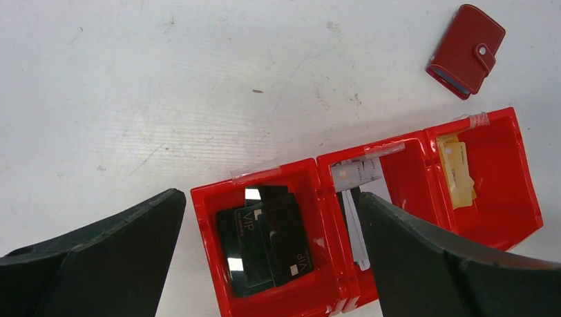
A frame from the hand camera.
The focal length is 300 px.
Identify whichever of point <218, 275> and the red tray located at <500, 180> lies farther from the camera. the red tray located at <500, 180>
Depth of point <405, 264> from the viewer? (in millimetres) 94 millimetres
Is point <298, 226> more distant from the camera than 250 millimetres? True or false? true
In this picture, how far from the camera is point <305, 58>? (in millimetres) 373 millimetres
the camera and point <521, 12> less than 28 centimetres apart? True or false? false
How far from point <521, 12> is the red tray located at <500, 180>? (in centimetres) 26.7 centimetres
